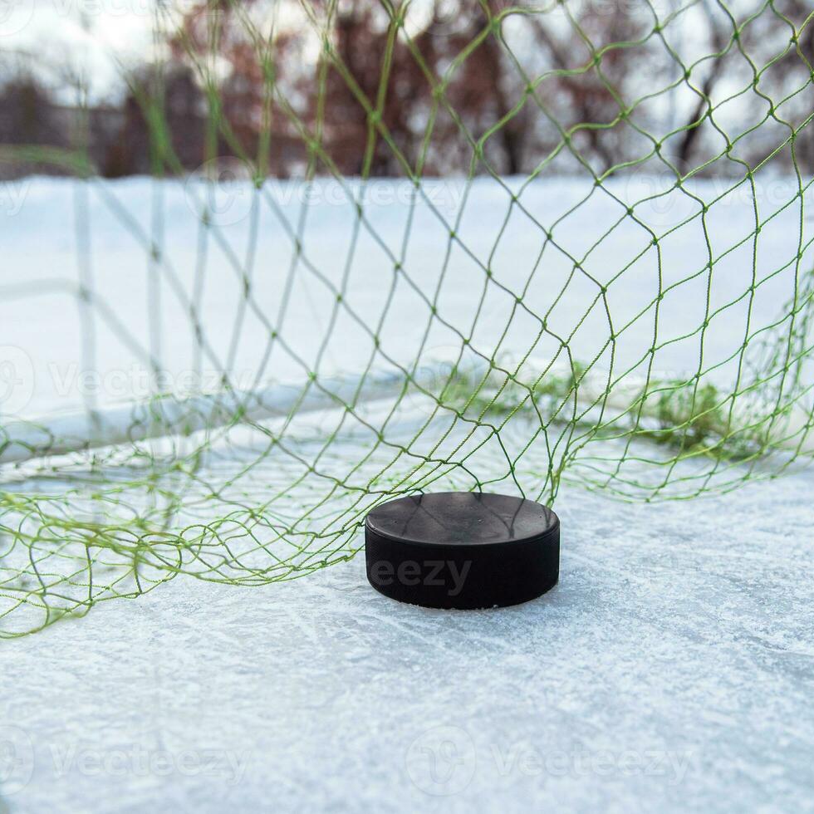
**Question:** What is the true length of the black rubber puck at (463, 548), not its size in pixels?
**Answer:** 3.0 in.

